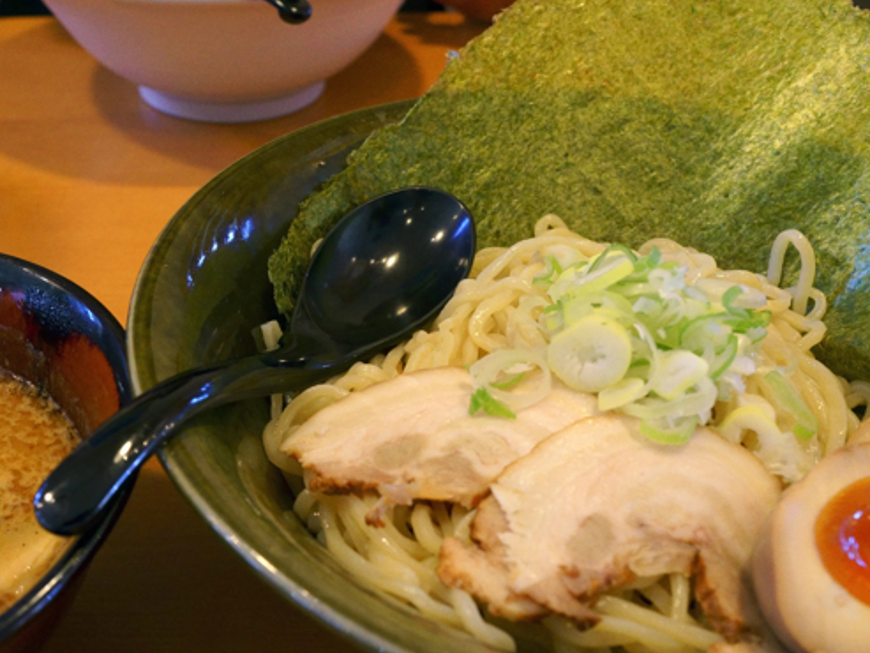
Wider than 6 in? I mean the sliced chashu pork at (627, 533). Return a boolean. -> false
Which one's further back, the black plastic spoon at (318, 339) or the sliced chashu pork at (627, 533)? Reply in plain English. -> Out of the black plastic spoon at (318, 339) and the sliced chashu pork at (627, 533), the one further from the camera is the black plastic spoon.
